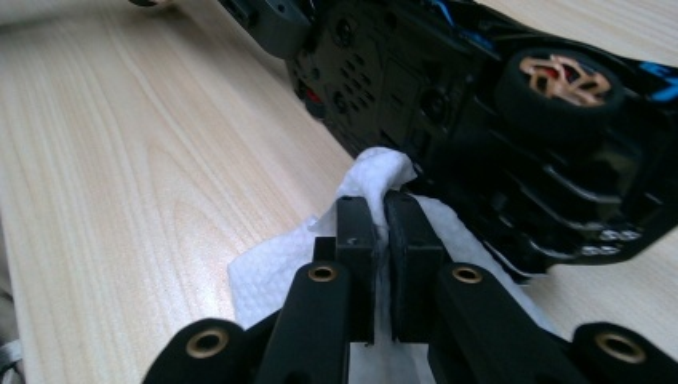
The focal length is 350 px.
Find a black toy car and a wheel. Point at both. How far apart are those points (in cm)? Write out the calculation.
Black toy car: at (530, 119), depth ≈ 6.3 cm
Wheel: at (558, 92), depth ≈ 6.3 cm
Difference across the image ≈ 0.7 cm
Depth difference = 6.3 − 6.3 = 0.0 cm
Distance = √(difference across the image² + depth difference²) = √(0.7² + 0.0²) = 0.7 cm
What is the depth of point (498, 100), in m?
0.065
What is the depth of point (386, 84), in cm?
9.3
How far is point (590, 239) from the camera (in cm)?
6.7
